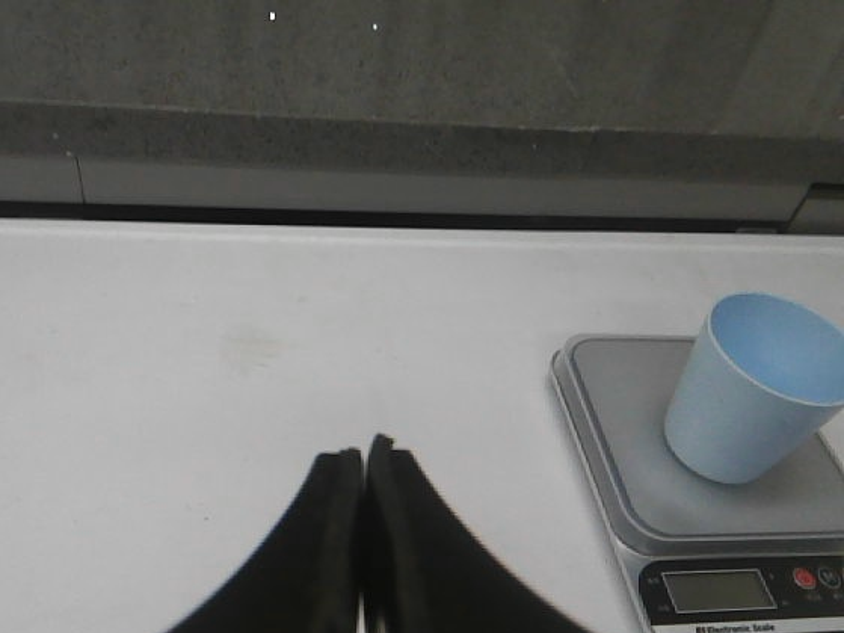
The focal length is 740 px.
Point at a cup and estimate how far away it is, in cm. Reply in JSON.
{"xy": [728, 407], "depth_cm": 36.0}
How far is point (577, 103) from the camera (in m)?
0.57
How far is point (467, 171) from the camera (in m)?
0.56
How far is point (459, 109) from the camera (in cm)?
54.3
